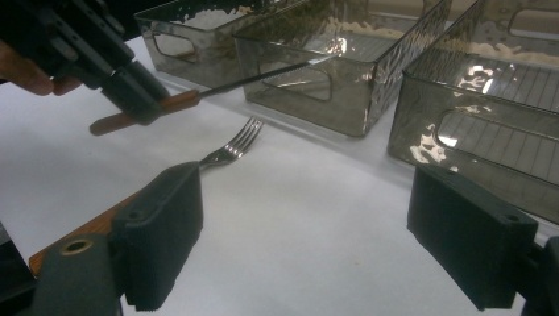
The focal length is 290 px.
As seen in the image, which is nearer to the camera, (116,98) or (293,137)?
(116,98)

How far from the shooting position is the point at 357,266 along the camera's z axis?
7.15 inches

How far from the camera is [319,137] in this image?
10.99 inches

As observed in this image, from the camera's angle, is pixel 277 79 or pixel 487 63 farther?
pixel 487 63

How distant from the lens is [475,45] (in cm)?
37.5

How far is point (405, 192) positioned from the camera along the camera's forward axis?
0.727 feet

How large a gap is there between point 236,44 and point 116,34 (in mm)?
112

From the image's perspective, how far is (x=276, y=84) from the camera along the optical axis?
0.300 meters

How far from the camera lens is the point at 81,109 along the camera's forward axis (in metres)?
0.351

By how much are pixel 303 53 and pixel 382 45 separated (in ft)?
0.784

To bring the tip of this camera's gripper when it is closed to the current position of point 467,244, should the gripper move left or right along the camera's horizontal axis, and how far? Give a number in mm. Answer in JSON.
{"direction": "right", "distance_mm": 41}

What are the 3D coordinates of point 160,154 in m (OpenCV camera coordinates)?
(-0.115, -0.003, 0.278)

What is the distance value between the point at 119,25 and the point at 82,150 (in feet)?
0.467

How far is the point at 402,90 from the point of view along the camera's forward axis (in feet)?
0.685

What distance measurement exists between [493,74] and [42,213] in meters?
0.491

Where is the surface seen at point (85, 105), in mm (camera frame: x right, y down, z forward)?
(-244, -65, 358)

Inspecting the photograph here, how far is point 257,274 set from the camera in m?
0.183

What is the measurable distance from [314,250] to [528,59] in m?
0.376

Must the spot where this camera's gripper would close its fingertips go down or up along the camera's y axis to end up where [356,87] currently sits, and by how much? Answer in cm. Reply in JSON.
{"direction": "up", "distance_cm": 6.5}

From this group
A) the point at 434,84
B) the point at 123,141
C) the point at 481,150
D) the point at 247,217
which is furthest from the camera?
the point at 123,141

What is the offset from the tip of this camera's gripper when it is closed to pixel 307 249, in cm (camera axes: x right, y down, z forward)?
(1.1, 5.5, 8.0)

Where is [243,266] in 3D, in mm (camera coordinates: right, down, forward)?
(-23, 71, 187)

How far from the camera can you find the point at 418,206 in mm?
95

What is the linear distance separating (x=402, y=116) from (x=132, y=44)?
1.589ft

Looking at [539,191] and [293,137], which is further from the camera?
[293,137]

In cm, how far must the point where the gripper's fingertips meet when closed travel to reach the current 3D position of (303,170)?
13.6

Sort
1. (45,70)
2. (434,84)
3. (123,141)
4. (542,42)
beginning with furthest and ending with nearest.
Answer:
(542,42)
(123,141)
(434,84)
(45,70)
